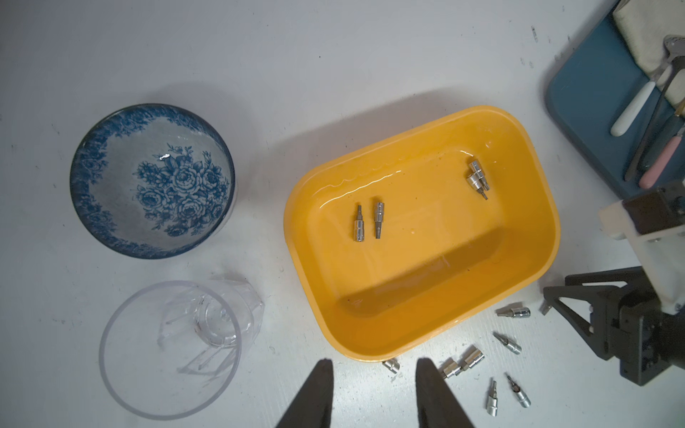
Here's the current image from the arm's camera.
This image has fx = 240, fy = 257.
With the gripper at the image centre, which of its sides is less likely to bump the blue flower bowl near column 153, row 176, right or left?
right
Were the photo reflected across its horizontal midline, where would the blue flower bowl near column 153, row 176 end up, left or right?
left
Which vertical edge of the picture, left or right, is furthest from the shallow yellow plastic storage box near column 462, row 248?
left
